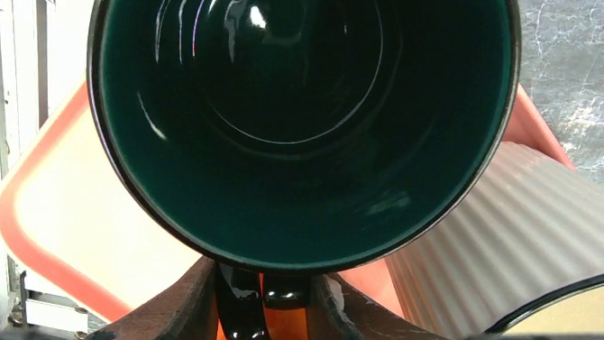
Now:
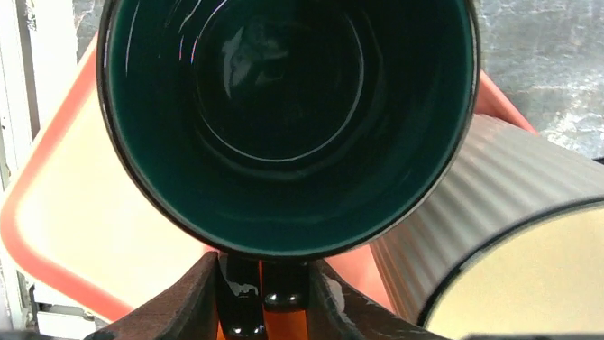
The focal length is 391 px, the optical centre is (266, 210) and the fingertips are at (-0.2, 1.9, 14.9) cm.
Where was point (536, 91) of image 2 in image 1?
[579, 125]
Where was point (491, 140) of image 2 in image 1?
[528, 171]
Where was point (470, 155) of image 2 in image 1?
[504, 182]
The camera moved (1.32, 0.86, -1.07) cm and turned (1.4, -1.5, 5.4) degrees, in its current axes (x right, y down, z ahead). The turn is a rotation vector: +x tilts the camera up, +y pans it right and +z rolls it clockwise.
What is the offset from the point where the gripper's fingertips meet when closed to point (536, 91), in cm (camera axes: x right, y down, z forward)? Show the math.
Same point in image 1: (579, 125)
Lens distortion: small
Corrected for the turn = (579, 125) rotated by (-1.4, 1.5, -5.4) degrees = (585, 103)
Shift in x = 585 - 536 = 49 px
Pixels from centre = 585 - 266 = 319 px
Depth = (focal length · move right - pixels from centre · move ahead) / shift = (391 · 1.32 - 319 · (-1.07)) / 49 = (516.12 - (-341.33)) / 49 = 857.45 / 49 = 17.5 cm
Right of the camera ≈ 12.3 cm
Down from the camera ≈ -5.4 cm
Offset = (right, down, depth) - fingertips = (12.3, -5.4, 17.5) - (-0.2, 1.9, 14.9) = (12.5, -7.3, 2.6) cm
Between the fingers? no
